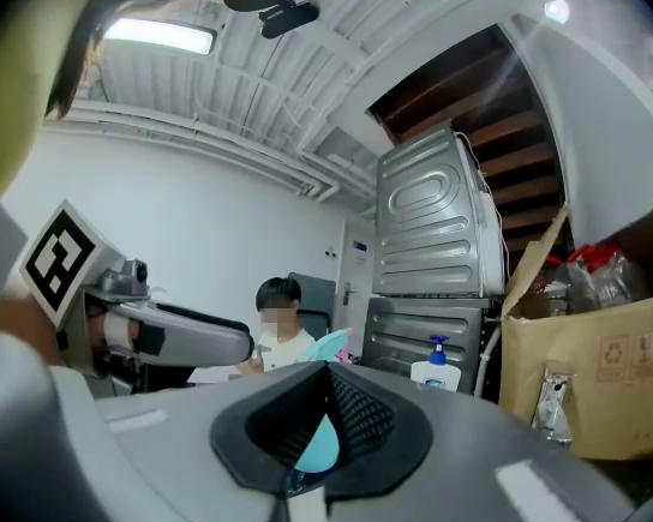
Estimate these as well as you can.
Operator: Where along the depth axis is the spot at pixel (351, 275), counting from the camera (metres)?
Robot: about 2.66 m
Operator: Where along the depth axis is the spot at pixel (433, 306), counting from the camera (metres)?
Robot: about 0.59 m
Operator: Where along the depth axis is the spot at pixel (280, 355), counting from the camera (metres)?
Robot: about 0.74 m
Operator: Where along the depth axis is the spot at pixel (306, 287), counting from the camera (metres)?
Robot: about 2.03 m
